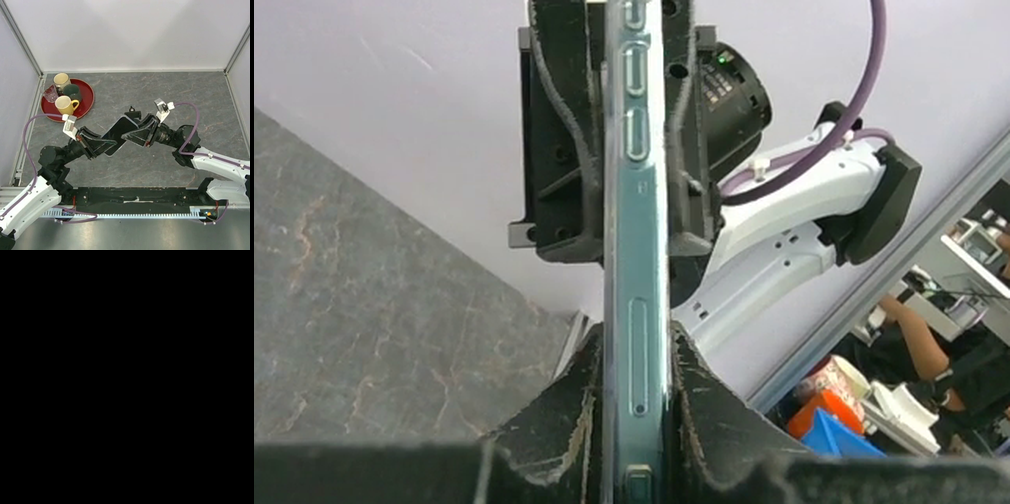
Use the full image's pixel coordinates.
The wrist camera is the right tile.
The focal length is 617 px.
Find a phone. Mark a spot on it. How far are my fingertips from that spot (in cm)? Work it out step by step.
Where the fingertips would meet: pixel (640, 337), depth ≈ 14.9 cm
Phone: pixel (630, 242), depth ≈ 10.5 cm
Ahead = object depth - fingertip depth = 10.5 - 14.9 = -4.4 cm
Right of the fingertips ≈ -0.1 cm
Down from the fingertips ≈ -2.1 cm
Straight-line distance = √(ahead² + right² + down²) = √((-4.4)² + (-0.1)² + (-2.1)²) = 4.9 cm
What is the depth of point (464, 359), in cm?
63.9
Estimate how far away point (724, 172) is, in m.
0.36
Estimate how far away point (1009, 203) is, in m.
0.92
